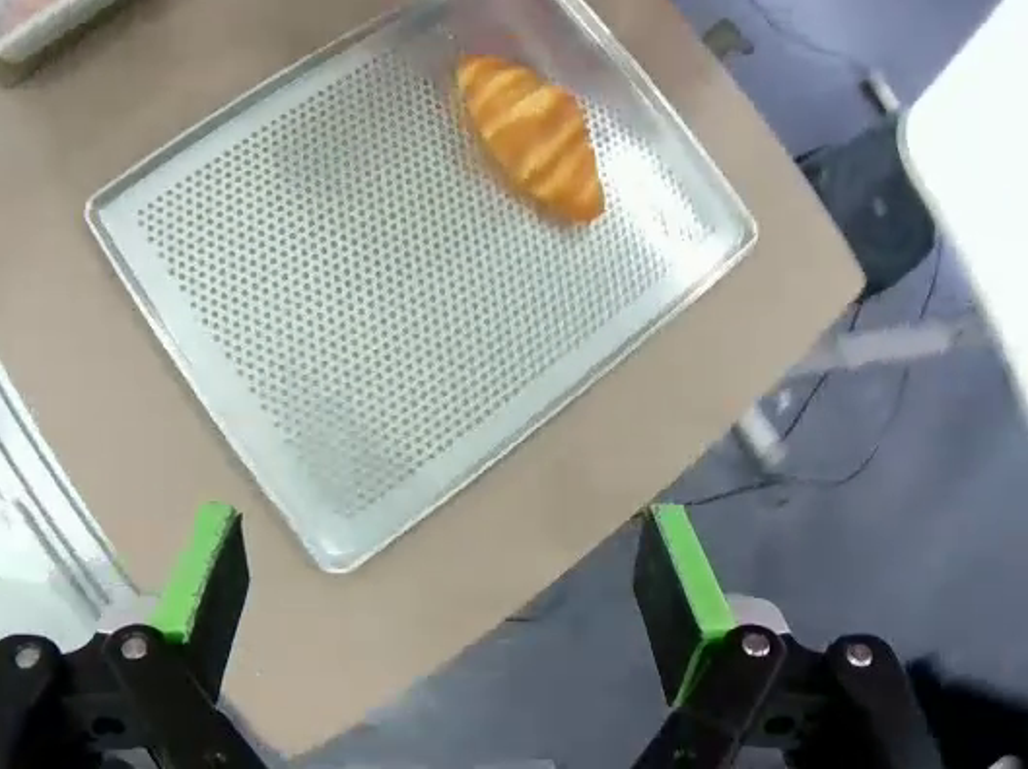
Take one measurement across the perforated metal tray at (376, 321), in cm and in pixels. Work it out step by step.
Actual size ≈ 30.8 cm
Edges: (295, 65), (551, 412)
Size in pixels = √((551 - 295)² + (412 - 65)²) = 431 px
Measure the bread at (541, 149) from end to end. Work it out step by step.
Actual size ≈ 13.1 cm
Edges: (496, 57), (578, 222)
Size in pixels = √((578 - 496)² + (222 - 57)²) = 184 px
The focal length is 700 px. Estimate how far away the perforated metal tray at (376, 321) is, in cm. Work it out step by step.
Depth = focal length × actual size / size in pixels = 700 × 30.8 / 431 = 50.0 cm
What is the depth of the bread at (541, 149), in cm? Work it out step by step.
Depth = focal length × actual size / size in pixels = 700 × 13.1 / 184 = 49.8 cm
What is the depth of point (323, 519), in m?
0.45
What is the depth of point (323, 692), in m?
0.43
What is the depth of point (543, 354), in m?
0.48
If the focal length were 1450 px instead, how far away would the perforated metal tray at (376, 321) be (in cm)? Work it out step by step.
Depth = focal length × actual size / size in pixels = 1450 × 30.8 / 431 = 103.6 cm
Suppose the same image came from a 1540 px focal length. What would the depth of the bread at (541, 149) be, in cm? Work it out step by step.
Depth = focal length × actual size / size in pixels = 1540 × 13.1 / 184 = 109.6 cm
